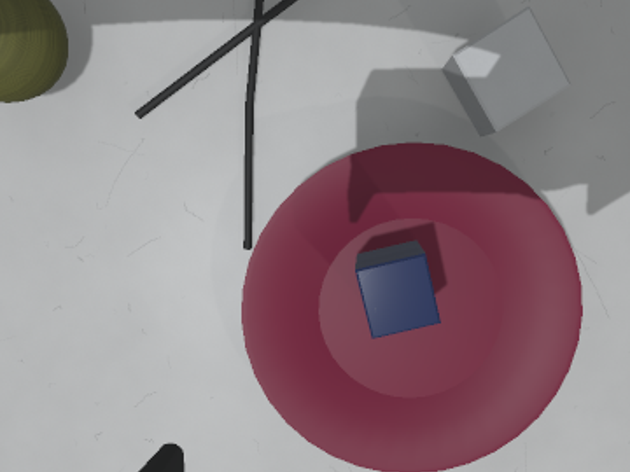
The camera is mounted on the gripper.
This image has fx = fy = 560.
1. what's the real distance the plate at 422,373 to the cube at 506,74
Somewhere around 15.8 centimetres.
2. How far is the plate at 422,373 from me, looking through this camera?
Looks like 29.7 centimetres.
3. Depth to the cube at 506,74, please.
Depth: 24.2 centimetres.
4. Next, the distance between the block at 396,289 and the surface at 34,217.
It comes to 19.4 centimetres.
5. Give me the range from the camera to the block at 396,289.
That's 24.5 centimetres.
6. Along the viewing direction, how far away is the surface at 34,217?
I'd say 31.1 centimetres.
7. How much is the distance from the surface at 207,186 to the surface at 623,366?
Looks like 24.7 centimetres.
